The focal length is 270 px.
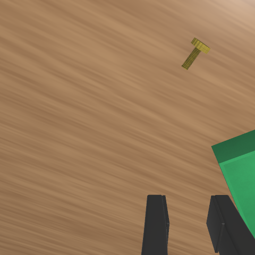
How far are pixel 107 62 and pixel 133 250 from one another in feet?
0.730

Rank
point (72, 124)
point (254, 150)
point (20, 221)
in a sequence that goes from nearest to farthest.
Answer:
1. point (254, 150)
2. point (72, 124)
3. point (20, 221)

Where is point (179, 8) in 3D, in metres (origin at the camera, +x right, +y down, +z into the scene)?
(0.037, -0.085, 0.196)

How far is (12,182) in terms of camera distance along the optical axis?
277mm

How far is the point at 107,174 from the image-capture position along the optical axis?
26.9cm

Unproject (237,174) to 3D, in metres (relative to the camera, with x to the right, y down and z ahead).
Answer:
(0.105, 0.045, 0.260)

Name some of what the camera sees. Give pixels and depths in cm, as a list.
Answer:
- bolt (195, 52): 20.1 cm

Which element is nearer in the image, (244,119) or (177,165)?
(244,119)

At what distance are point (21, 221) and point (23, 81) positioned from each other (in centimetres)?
16.4

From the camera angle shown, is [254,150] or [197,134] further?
[197,134]

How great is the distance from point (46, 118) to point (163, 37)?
0.120 metres

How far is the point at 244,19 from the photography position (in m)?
0.198

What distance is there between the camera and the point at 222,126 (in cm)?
23.9

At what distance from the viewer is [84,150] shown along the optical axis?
25.6cm

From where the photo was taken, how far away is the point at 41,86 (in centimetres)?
22.7

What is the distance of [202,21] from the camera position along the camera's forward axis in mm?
199

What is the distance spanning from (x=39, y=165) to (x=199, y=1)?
198 mm

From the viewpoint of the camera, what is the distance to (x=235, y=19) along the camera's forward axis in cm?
19.8
